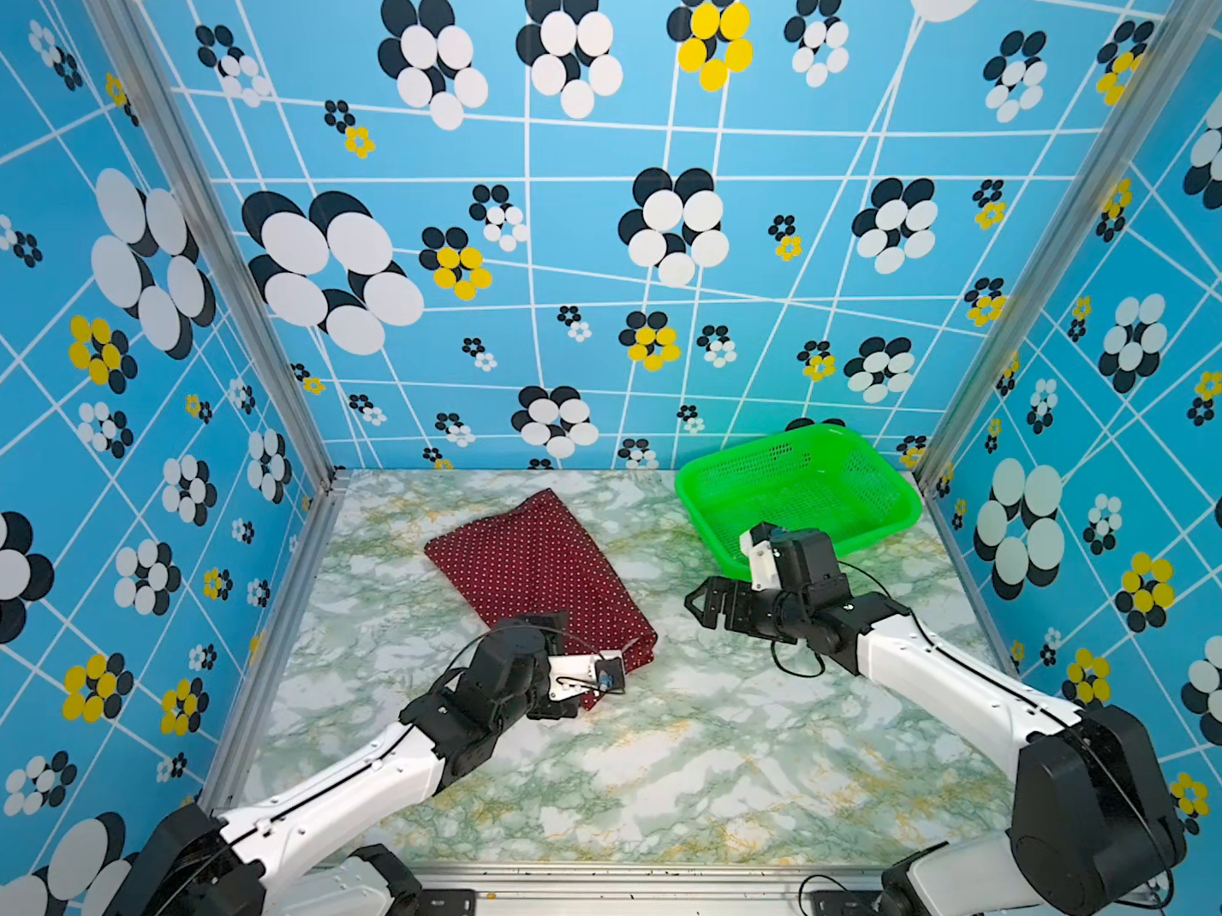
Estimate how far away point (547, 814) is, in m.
0.835
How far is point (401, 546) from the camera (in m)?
1.124
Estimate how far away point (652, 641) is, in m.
0.963
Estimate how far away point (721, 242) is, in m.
0.926
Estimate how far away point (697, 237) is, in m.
0.920
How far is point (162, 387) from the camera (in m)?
0.818
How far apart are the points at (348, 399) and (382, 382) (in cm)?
8.2
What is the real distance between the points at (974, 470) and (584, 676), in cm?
86.2
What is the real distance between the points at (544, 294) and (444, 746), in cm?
70.5
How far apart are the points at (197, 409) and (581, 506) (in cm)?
62.7
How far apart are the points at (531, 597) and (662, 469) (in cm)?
40.9
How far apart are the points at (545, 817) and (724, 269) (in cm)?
82.5
